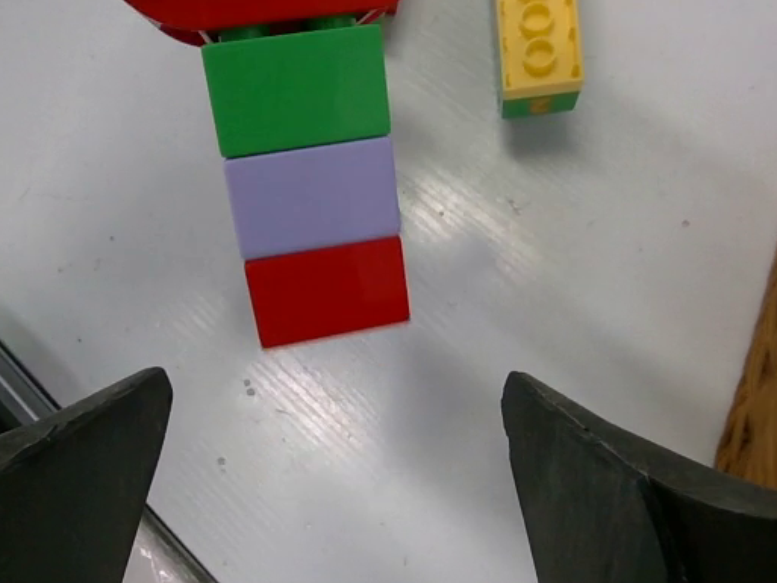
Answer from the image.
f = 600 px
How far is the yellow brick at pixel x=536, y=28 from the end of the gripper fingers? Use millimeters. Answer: 183 millimeters
